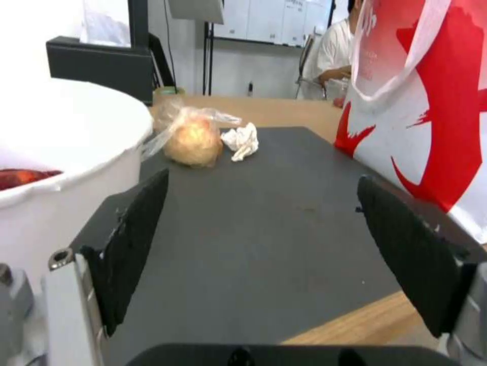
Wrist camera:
The crumpled tissue is approximately 2.1 inches in width.
The crumpled tissue and the white-and-red takeout bag are 10.7 inches apart.
Of the crumpled tissue and the white-and-red takeout bag, the camera is farther from the crumpled tissue.
